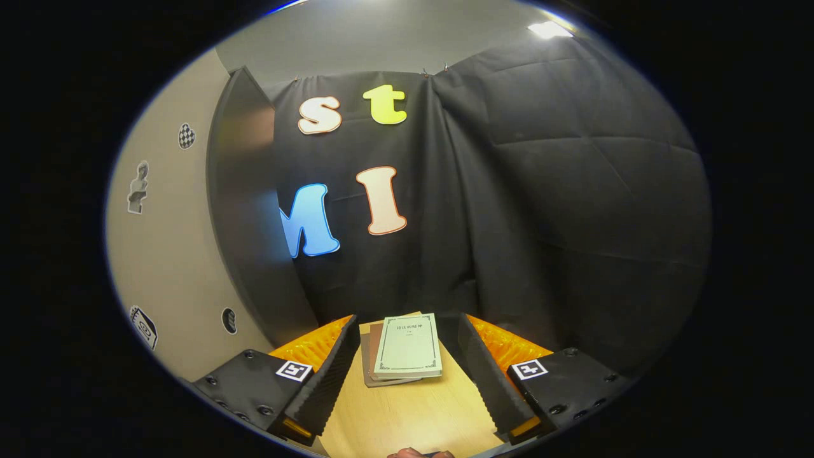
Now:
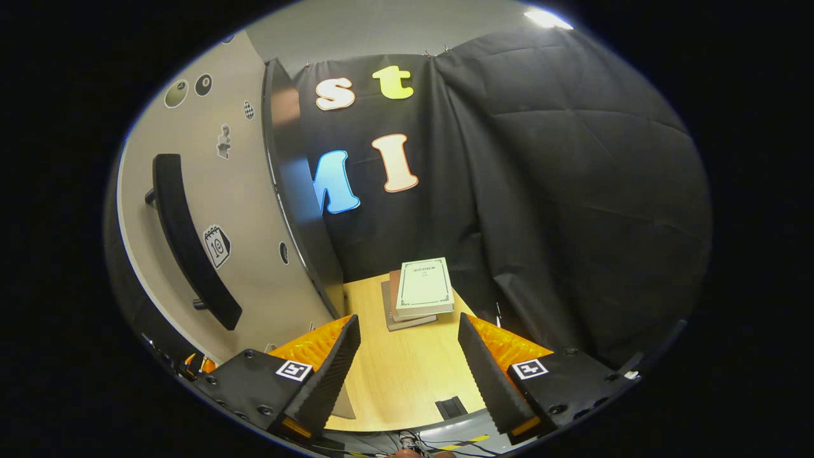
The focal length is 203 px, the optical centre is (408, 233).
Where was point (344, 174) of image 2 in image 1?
[323, 212]
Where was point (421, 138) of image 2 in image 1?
[412, 172]
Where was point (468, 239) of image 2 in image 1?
[461, 286]
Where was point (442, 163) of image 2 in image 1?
[434, 201]
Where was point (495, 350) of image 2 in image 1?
on the gripper
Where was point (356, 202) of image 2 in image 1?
[335, 245]
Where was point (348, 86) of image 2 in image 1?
[335, 107]
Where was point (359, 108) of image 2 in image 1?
[345, 133]
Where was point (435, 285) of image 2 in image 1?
[421, 348]
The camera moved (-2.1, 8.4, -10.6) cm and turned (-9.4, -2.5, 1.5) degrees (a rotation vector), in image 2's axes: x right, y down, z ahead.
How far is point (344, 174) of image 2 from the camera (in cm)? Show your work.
In image 1: (323, 212)
Lens distortion: too large to triangulate
Depth ~ 83.3 cm
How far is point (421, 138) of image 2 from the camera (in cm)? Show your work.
In image 1: (412, 172)
Lens distortion: too large to triangulate
Depth ~ 89.5 cm
